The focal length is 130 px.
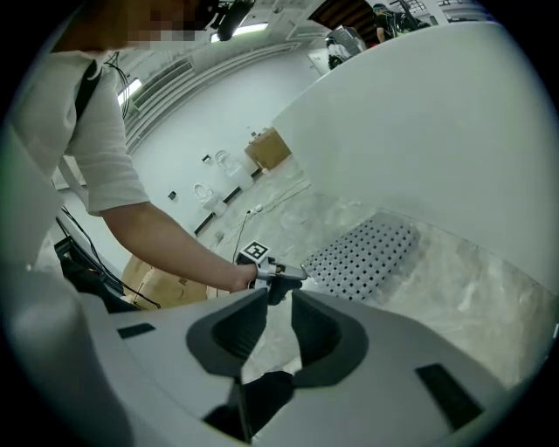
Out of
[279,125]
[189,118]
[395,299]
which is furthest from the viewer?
[189,118]

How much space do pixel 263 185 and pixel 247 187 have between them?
68.5 centimetres

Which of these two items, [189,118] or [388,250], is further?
[189,118]

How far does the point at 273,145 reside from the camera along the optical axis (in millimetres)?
2334

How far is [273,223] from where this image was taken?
100.3 cm

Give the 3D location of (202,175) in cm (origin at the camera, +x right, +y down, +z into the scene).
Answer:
(-180.0, -112.4, 262.8)

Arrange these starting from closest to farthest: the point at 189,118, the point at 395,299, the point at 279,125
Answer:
the point at 395,299
the point at 279,125
the point at 189,118

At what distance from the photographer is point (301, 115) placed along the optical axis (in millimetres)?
461

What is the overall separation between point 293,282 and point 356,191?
52.3 centimetres

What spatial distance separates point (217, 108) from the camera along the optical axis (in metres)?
2.244

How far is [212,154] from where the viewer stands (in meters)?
2.581

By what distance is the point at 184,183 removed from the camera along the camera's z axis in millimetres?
2518

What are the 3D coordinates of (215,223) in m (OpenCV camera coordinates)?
(-1.250, -0.025, 2.337)

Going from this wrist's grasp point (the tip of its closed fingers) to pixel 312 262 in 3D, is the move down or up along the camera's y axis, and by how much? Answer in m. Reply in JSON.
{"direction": "down", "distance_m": 0.094}

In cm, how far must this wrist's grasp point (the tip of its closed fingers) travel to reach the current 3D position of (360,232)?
43.9

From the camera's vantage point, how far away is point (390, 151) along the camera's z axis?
0.303 metres

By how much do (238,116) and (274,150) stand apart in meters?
1.398

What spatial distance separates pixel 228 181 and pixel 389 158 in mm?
3169

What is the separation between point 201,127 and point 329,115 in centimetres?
324.4

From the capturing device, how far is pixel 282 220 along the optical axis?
0.965 m

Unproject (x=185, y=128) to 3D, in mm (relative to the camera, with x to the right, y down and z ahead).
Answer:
(-2106, -2108, 2131)

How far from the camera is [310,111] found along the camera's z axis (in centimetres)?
41.3

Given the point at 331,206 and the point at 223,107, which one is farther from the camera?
the point at 223,107

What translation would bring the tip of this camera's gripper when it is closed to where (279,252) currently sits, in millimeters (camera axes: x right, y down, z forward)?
(-6, 112, 646)

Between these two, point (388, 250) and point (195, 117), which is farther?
point (195, 117)

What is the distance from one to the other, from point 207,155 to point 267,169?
1.425m

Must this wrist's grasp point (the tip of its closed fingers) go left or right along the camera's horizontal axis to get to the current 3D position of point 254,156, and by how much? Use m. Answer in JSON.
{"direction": "left", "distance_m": 0.562}
